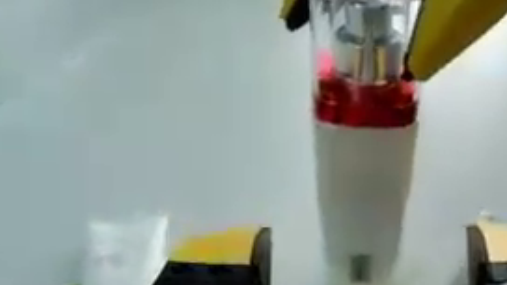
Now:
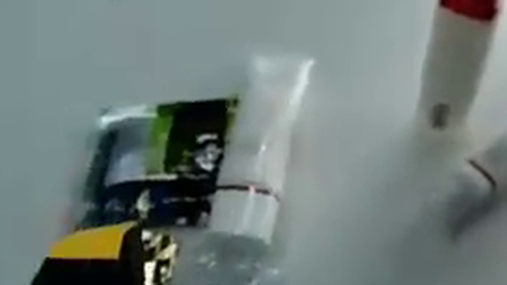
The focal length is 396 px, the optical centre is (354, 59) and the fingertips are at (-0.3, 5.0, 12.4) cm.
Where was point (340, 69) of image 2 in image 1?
[206, 221]
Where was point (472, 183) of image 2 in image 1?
out of view
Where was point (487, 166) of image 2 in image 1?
out of view
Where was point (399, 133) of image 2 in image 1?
out of view
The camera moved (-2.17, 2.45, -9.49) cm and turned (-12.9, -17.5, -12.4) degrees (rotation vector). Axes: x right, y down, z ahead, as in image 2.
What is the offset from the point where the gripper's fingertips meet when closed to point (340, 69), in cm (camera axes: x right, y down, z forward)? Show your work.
Same point in image 1: (206, 221)
Lens distortion: too large to triangulate
Depth ≈ 35.8 cm
Right of the camera = (x - centre x) · depth / focal length = (340 - 354) · 35.8 / 396 = -1.3 cm
Down from the camera = (y - centre y) · depth / focal length = (69 - 59) · 35.8 / 396 = 0.9 cm
From the fingertips = (right, down, depth) - fingertips = (-1.3, 0.9, 35.8) - (-0.3, 5.0, 12.4) = (-1.0, -4.1, 23.4) cm
Between the fingers? no
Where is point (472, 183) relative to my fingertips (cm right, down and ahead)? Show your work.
Same point in image 1: out of view, so can't triangulate
Depth ≈ 24.1 cm
Right of the camera ≈ 7.7 cm
Down from the camera ≈ 8.0 cm
From the fingertips = (right, down, depth) - fingertips = (7.7, 8.0, 24.1) - (-0.3, 5.0, 12.4) = (8.0, 3.0, 11.7) cm
Between the fingers? no
